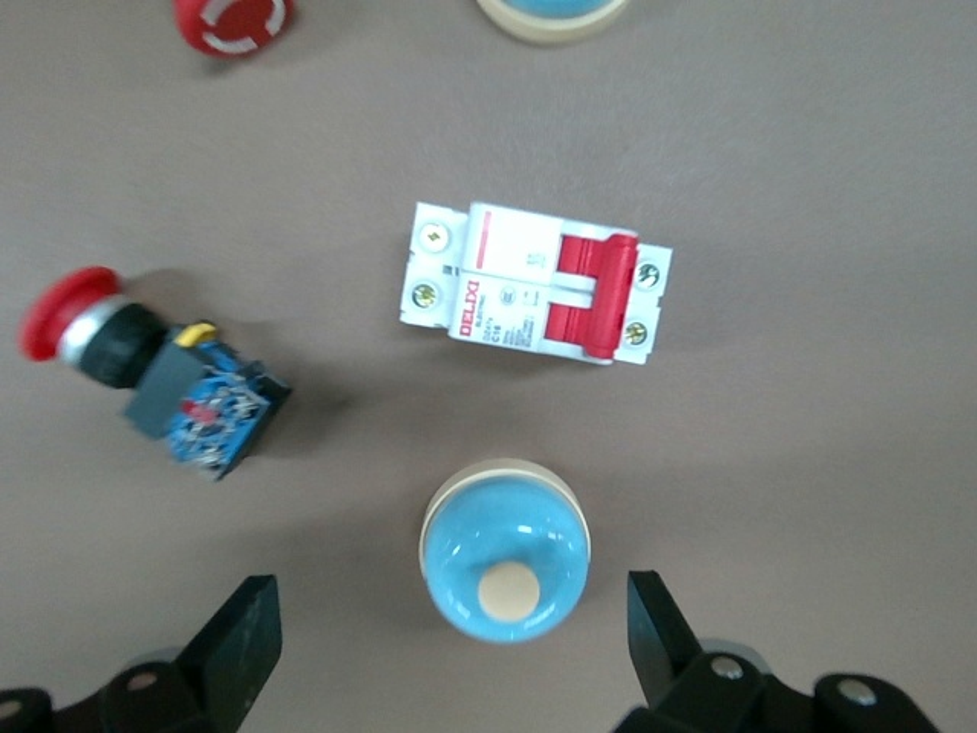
- Report the distance the blue bell near (504, 573) lies ahead of the fingertips along the gripper's heading. Measure in cm.
- 2.6 centimetres
- Would the gripper have to move left or right to meet the blue bell near (504, 573)?
- right
